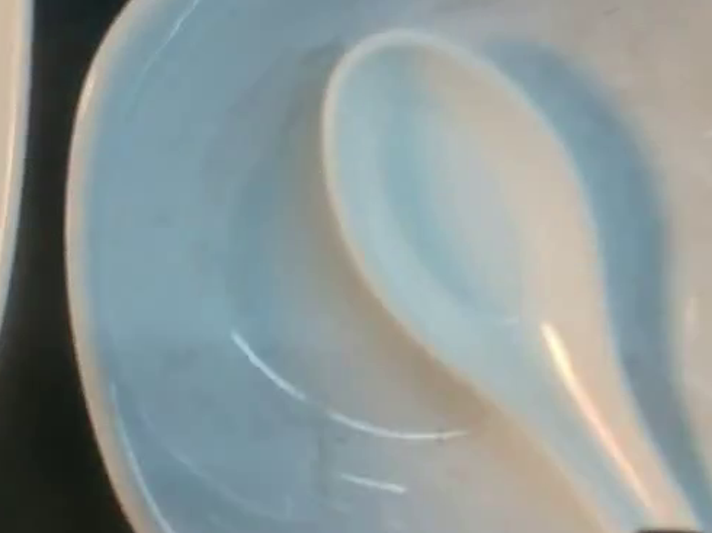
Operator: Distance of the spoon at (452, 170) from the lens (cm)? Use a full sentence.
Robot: The z-distance from the camera to the spoon at (452, 170) is 24.5 centimetres.
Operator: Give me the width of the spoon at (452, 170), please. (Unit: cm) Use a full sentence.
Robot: The real-world width of the spoon at (452, 170) is close to 3.9 centimetres.
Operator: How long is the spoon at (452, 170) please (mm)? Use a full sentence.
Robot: The overall length of the spoon at (452, 170) works out to 88 millimetres.
